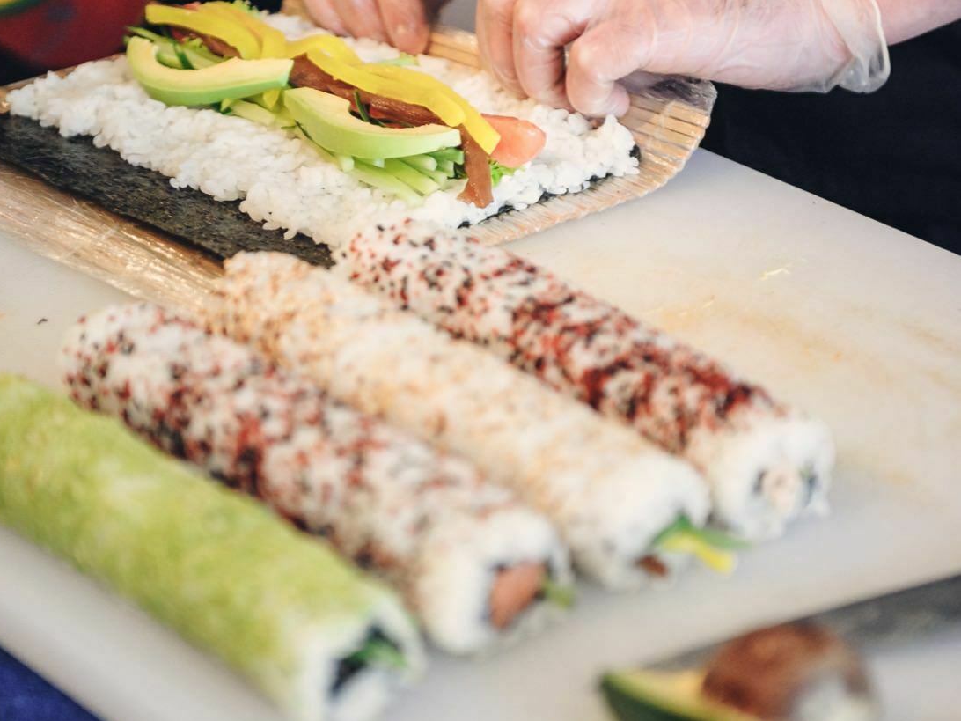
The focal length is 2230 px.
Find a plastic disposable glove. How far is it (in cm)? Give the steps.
Location: (678, 9)
Edge pixels: (478, 9), (876, 9)
Size in the image = 876 − 478 = 398 px
True size ≈ 15.1 cm
Depth = focal length × true size ÷ size in the image = 2230 × 15.1 ÷ 398 = 84.6 cm
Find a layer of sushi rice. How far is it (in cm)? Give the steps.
Location: (292, 163)
Edge pixels: (13, 112), (632, 173)
Size in the image = √((632 − 13)² + (173 − 112)²) = 622 px
True size ≈ 24.0 cm
Depth = focal length × true size ÷ size in the image = 2230 × 24.0 ÷ 622 = 86.0 cm
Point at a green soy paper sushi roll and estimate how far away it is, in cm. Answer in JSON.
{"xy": [177, 548], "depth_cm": 56.7}
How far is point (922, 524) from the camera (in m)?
0.65
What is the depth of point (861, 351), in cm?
74.9
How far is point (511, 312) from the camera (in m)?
0.69
